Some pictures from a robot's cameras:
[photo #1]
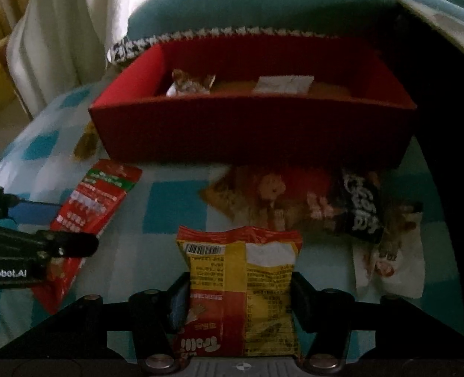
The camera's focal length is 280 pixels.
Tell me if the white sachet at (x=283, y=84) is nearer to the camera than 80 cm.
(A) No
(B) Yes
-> (B) Yes
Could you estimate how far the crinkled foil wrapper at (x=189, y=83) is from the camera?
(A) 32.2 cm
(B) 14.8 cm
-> (A) 32.2 cm
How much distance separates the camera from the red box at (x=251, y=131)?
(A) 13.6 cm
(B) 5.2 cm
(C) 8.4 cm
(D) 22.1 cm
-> (D) 22.1 cm
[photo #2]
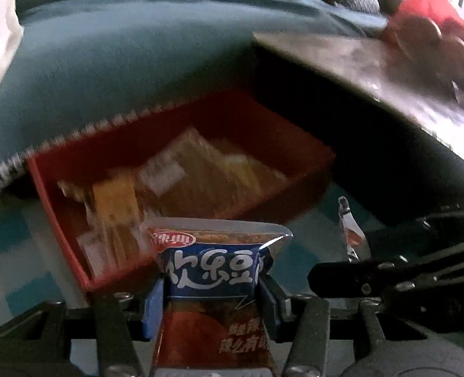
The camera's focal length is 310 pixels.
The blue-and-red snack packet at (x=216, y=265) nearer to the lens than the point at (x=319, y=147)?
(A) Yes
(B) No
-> (A) Yes
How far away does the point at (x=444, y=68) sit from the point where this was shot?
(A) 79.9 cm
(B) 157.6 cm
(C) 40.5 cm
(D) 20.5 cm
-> (C) 40.5 cm
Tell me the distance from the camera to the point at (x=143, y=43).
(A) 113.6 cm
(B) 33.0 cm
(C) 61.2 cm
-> (B) 33.0 cm
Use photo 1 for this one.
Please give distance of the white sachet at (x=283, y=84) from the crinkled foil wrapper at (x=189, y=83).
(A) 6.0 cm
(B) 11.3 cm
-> (B) 11.3 cm
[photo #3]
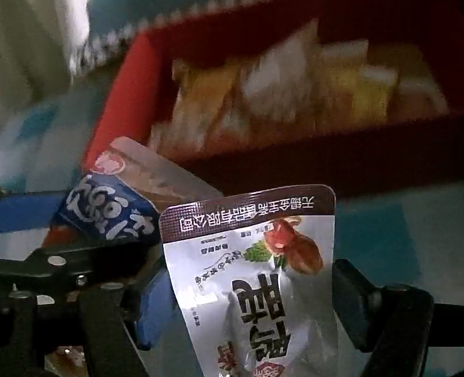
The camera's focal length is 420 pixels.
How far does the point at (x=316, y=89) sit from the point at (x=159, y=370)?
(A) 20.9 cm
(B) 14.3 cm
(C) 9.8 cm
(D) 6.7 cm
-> (A) 20.9 cm
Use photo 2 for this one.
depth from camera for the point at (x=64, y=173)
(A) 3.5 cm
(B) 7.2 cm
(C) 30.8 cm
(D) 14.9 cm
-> (C) 30.8 cm
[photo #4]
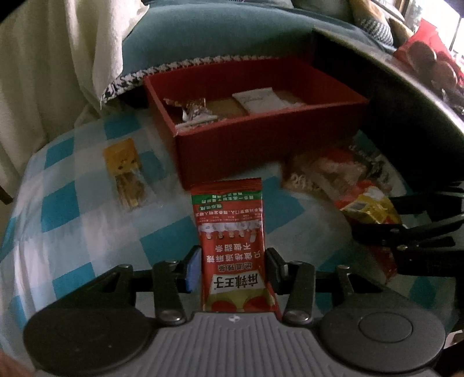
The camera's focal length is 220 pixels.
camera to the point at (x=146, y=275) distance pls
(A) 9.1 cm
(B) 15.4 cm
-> (A) 9.1 cm
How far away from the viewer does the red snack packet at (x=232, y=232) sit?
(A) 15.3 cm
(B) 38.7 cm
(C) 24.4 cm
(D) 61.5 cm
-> (A) 15.3 cm
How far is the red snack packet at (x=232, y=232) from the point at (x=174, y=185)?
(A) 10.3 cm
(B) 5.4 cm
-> (A) 10.3 cm
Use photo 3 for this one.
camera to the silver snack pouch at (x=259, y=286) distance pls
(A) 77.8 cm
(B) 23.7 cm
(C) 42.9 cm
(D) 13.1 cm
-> (D) 13.1 cm
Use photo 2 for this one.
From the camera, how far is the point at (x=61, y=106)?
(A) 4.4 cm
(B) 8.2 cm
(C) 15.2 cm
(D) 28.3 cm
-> (D) 28.3 cm
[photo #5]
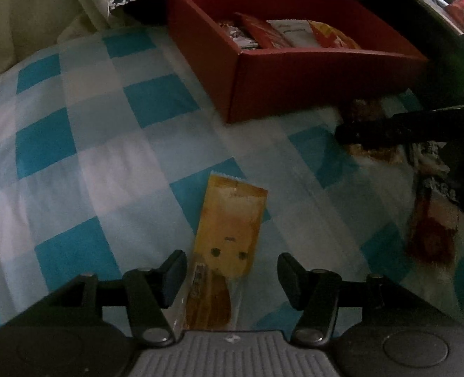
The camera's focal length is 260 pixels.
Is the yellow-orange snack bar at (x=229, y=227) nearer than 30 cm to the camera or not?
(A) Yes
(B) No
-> (A) Yes
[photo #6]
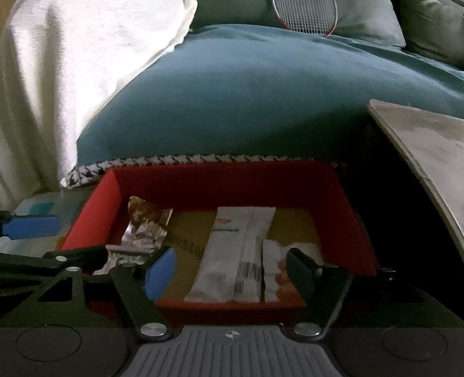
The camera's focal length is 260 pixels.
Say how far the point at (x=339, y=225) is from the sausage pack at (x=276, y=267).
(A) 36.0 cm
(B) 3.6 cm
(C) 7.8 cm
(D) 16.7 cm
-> (C) 7.8 cm
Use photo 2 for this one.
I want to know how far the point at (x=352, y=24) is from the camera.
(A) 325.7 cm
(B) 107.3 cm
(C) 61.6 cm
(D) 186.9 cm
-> (C) 61.6 cm
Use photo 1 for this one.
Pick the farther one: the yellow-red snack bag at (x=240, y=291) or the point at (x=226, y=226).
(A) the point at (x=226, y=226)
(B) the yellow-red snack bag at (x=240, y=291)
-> (A) the point at (x=226, y=226)
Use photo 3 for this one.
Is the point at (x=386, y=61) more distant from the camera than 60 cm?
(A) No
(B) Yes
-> (A) No
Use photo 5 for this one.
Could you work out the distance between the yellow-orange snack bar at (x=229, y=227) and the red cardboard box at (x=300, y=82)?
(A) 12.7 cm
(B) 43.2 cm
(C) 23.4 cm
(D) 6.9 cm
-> (A) 12.7 cm
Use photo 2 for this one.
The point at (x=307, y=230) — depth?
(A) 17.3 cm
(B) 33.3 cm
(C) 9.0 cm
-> (B) 33.3 cm
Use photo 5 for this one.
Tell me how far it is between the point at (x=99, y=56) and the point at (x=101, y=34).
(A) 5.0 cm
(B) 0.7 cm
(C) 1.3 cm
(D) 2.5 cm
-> (A) 5.0 cm
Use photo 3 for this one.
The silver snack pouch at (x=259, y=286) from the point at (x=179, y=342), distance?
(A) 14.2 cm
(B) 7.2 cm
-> (A) 14.2 cm
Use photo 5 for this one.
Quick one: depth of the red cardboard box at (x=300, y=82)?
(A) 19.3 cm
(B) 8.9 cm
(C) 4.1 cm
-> (A) 19.3 cm
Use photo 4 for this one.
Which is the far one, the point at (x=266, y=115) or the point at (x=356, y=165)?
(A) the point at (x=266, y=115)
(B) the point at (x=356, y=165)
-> (B) the point at (x=356, y=165)
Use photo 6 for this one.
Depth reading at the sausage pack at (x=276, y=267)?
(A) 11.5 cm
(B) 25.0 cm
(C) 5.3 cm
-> (B) 25.0 cm
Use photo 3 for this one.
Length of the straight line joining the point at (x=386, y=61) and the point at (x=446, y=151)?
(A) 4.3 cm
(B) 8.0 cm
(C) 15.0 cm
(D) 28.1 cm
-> (C) 15.0 cm
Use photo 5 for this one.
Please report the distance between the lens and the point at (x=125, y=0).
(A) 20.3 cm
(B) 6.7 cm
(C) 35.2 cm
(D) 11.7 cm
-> (A) 20.3 cm
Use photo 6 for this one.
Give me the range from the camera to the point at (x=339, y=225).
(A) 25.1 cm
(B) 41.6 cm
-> (A) 25.1 cm
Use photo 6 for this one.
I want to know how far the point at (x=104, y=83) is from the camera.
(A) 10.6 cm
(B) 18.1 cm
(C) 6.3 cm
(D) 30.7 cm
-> (D) 30.7 cm
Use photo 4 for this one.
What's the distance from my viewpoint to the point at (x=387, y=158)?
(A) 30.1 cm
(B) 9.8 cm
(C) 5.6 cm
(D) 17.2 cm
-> (A) 30.1 cm
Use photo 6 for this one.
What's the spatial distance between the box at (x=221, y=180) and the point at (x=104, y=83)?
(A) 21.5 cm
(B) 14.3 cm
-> (A) 21.5 cm
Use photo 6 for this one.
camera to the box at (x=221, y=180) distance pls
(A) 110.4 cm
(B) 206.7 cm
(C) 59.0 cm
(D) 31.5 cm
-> (D) 31.5 cm
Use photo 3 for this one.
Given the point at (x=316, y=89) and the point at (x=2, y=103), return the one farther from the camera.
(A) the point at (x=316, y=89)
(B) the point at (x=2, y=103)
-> (B) the point at (x=2, y=103)
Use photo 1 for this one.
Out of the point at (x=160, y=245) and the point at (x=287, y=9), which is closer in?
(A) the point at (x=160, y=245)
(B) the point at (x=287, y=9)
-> (A) the point at (x=160, y=245)
